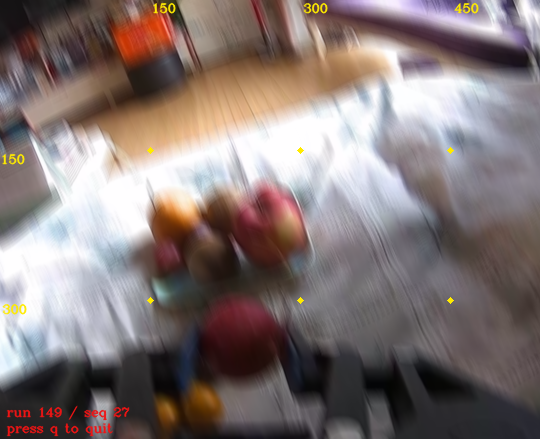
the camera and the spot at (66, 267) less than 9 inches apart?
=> no
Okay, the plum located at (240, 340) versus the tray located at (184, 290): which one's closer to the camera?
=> the plum
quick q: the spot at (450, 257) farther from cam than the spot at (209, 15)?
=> no
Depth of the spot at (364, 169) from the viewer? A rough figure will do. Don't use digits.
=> nineteen inches
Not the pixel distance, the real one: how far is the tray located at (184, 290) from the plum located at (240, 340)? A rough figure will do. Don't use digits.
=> twelve inches
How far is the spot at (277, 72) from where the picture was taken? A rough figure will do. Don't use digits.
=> eighty-two inches
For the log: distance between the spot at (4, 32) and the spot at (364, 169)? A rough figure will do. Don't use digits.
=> one hundred thirty-four inches
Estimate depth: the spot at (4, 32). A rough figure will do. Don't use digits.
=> eighty-seven inches
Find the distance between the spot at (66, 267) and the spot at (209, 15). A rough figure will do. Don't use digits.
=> one hundred inches
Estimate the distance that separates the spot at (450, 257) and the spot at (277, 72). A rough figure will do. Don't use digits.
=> seventy-eight inches
